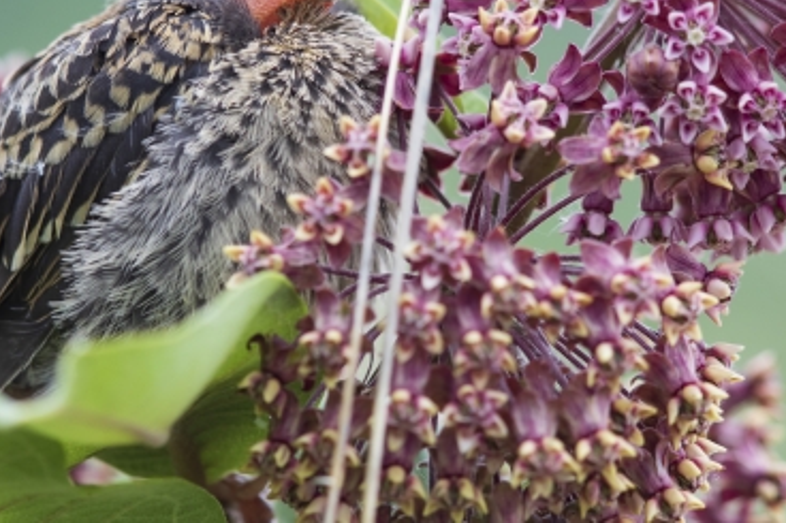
1. Ranking the fledgling bird @ <154, 137> and the individual flower @ <505, 135> by distance from the camera, which comes out farther?
1: the fledgling bird
2: the individual flower
1
